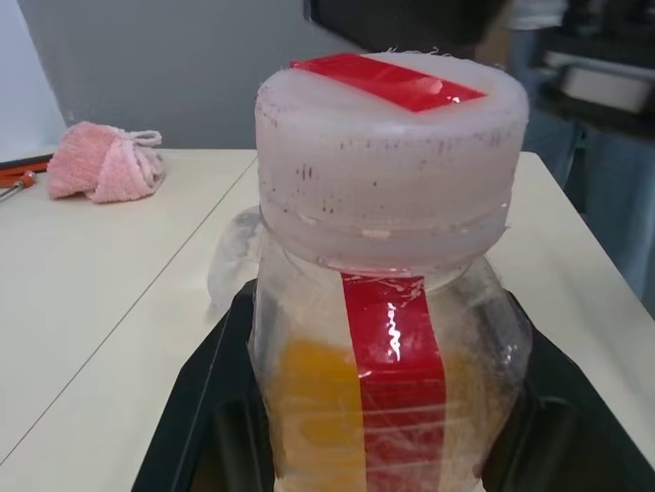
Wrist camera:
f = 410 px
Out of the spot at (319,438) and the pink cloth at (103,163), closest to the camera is the spot at (319,438).
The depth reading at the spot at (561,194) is 537 mm.
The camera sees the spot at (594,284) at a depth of 330 mm.
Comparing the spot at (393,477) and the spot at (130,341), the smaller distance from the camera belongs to the spot at (393,477).
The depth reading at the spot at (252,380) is 61 mm.
